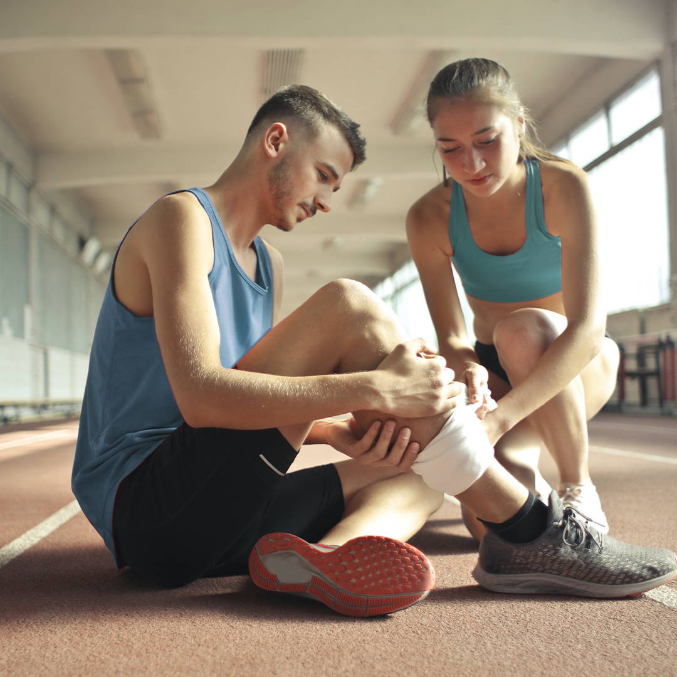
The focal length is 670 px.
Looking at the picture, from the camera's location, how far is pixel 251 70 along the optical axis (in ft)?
29.3

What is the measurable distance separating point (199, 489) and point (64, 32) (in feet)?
22.9

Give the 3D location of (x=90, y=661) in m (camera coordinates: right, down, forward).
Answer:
(-0.39, 0.51, 1.06)

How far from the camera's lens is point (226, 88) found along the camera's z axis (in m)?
9.36

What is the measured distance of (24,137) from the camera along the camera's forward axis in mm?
10734

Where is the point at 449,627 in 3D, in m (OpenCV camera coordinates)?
(0.20, 0.51, 1.19)

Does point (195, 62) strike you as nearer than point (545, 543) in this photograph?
No

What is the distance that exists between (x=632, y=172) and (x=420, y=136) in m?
3.60

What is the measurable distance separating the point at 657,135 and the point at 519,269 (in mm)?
7396

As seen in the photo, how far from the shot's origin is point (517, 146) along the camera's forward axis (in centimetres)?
190

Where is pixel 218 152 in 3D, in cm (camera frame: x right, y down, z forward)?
(-201, -312, 1126)

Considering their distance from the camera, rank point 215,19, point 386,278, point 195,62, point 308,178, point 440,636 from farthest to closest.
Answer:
point 386,278
point 195,62
point 215,19
point 308,178
point 440,636

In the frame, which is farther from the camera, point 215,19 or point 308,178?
point 215,19

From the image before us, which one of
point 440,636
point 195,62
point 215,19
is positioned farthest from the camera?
point 195,62

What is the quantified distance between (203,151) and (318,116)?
10072mm

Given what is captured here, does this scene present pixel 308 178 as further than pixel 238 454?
Yes

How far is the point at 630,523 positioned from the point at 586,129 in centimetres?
920

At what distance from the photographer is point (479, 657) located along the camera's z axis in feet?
3.45

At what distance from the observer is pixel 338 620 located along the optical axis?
4.06ft

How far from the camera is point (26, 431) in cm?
771

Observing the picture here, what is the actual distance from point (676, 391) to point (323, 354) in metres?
8.11

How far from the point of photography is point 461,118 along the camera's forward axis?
1794 millimetres

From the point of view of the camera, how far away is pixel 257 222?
5.51ft
